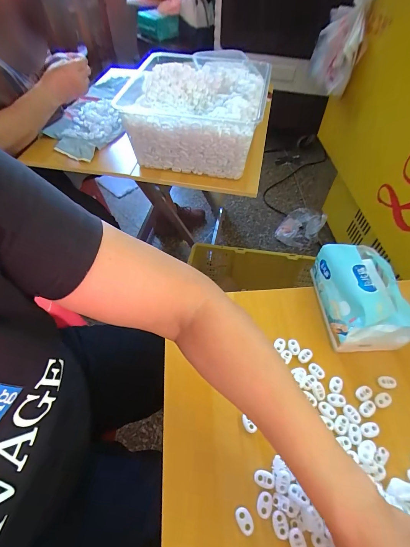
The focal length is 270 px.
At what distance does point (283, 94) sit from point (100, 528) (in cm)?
164.8

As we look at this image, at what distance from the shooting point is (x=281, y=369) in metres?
0.247

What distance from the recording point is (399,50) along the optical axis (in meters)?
0.825

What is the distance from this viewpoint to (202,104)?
0.650 metres

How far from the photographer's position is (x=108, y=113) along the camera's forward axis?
0.770 metres

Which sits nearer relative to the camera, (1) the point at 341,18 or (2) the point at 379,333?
(2) the point at 379,333

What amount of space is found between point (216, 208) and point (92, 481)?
3.726 ft

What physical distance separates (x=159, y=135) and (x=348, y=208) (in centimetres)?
137.7

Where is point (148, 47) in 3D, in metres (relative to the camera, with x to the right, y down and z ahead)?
(-0.317, -1.257, 1.523)

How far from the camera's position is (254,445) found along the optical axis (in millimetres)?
325

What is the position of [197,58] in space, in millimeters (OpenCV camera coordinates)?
(-19, -588, 750)

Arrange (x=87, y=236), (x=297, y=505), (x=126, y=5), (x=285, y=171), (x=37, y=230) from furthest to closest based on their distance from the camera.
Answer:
(x=126, y=5), (x=285, y=171), (x=297, y=505), (x=87, y=236), (x=37, y=230)

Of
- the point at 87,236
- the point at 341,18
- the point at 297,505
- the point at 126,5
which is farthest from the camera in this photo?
the point at 126,5

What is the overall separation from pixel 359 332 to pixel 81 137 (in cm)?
76.6

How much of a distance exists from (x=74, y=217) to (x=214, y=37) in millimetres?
1726

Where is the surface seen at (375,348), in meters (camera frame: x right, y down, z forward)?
(0.232, 0.102, 0.372)

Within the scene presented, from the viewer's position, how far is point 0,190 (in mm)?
171

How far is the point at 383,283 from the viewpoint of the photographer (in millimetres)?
409

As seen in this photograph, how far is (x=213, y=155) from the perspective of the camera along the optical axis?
1.894 feet

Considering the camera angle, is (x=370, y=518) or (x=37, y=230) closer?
(x=37, y=230)

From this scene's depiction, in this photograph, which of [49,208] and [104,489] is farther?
[104,489]

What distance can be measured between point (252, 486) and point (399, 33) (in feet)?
3.619

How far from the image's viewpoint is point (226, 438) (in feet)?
1.082
